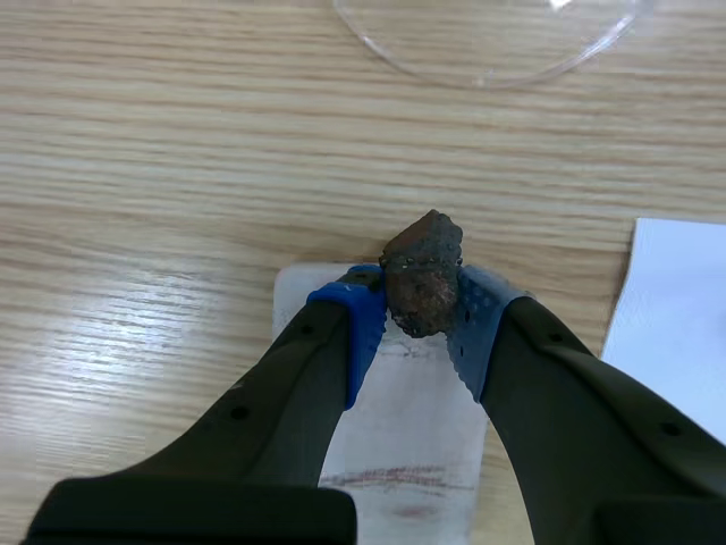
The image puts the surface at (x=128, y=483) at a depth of 5.4 cm.
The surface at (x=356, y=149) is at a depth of 12.0 cm.
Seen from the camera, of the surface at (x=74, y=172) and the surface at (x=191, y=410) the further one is the surface at (x=191, y=410).
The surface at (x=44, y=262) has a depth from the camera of 14.2 cm.
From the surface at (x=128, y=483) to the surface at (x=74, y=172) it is 11.2 cm.
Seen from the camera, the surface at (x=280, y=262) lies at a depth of 13.2 cm.
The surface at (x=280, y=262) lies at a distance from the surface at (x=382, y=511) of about 8.5 cm.
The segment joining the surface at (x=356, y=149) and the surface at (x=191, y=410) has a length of 10.4 cm.
